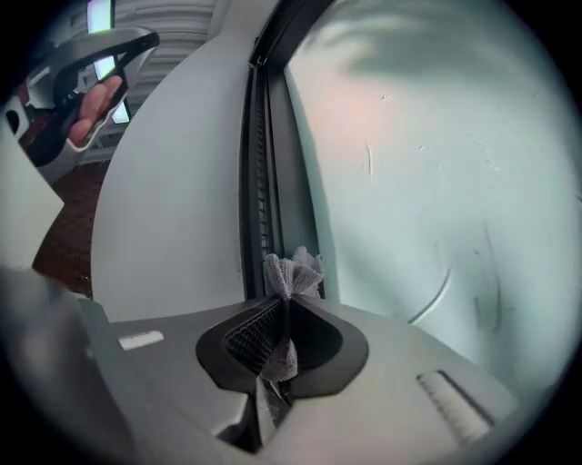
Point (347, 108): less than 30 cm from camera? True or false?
true

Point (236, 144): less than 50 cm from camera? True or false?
true

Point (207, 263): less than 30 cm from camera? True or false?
true

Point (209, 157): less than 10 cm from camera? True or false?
false

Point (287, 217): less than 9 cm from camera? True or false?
false

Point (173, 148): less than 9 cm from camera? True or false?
false

